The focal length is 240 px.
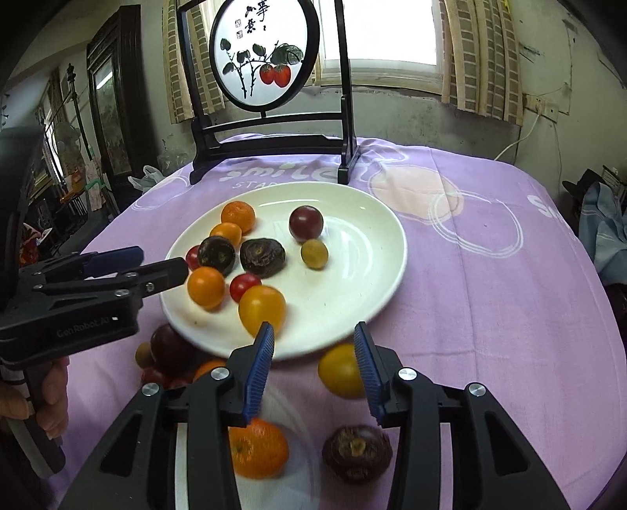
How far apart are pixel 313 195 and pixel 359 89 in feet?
2.674

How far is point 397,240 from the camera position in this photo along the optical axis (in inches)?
8.70

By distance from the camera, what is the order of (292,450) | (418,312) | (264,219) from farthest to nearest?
(264,219) → (418,312) → (292,450)

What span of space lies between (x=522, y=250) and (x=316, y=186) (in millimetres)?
291

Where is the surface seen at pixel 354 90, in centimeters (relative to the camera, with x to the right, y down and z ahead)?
(16.6, -73.0, 79.6)

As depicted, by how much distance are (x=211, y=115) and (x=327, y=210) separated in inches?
46.92

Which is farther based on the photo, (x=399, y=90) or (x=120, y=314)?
(x=399, y=90)

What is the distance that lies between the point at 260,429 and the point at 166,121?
5.435ft

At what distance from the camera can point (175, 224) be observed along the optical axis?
0.336 meters

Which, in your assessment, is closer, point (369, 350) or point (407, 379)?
point (407, 379)

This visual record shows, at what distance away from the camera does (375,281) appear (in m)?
0.209

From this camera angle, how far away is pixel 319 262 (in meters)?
0.227

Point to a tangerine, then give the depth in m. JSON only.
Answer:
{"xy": [257, 447], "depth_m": 0.108}

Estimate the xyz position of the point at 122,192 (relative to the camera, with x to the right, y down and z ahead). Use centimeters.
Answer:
(-140.6, -54.8, 128.8)

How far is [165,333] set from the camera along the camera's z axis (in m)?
0.162

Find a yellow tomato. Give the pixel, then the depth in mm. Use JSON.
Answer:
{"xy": [340, 371], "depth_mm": 142}

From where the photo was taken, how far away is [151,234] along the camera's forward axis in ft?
1.071

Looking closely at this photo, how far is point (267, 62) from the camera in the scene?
310 millimetres

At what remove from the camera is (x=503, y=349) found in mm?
153

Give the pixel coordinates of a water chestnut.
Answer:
(357, 451)
